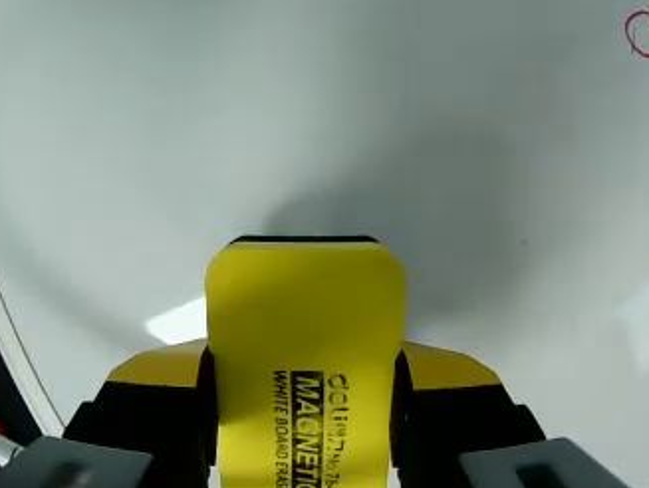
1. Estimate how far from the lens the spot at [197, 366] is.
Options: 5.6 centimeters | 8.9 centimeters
8.9 centimeters
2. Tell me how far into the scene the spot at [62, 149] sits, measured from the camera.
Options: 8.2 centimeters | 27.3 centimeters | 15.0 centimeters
15.0 centimeters
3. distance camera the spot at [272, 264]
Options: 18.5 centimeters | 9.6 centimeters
9.6 centimeters
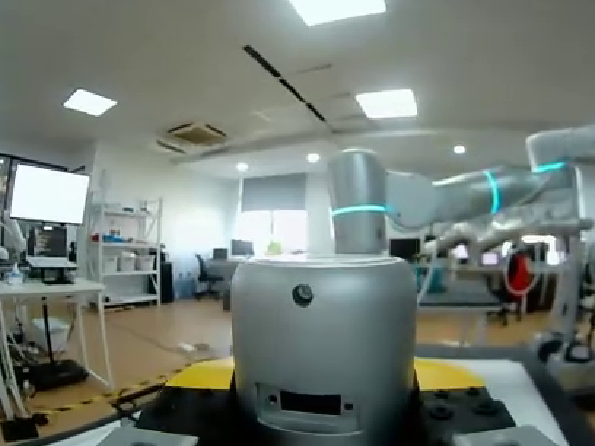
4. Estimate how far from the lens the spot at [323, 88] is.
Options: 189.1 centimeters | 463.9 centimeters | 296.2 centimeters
296.2 centimeters
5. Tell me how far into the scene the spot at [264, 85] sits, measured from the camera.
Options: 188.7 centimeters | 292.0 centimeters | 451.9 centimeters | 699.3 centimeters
292.0 centimeters
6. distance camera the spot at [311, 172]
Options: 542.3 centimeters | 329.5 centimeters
542.3 centimeters
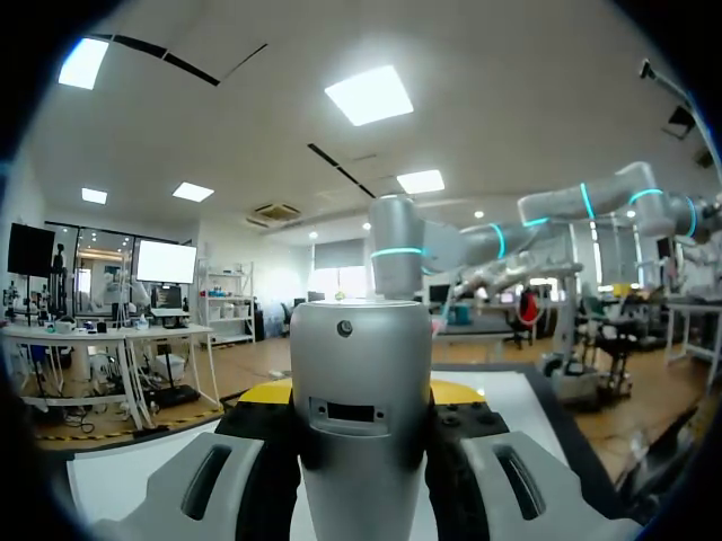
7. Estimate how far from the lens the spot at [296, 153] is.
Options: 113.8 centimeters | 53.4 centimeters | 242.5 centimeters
242.5 centimeters
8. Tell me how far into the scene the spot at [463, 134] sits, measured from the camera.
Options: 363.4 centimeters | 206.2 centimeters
206.2 centimeters
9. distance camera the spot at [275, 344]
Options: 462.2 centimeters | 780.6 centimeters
462.2 centimeters
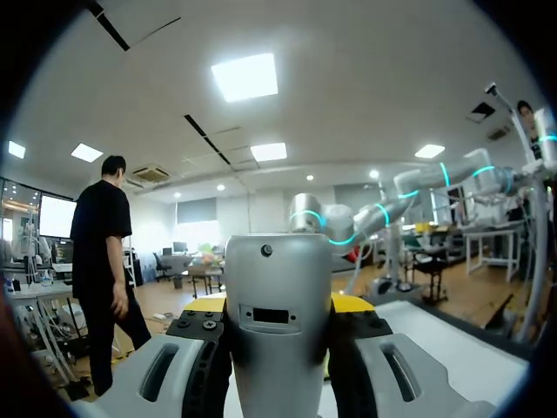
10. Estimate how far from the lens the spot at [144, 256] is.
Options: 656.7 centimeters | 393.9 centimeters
393.9 centimeters
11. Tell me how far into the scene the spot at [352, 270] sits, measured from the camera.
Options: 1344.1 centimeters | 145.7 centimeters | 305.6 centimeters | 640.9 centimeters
145.7 centimeters
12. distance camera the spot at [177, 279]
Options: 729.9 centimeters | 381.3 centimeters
381.3 centimeters
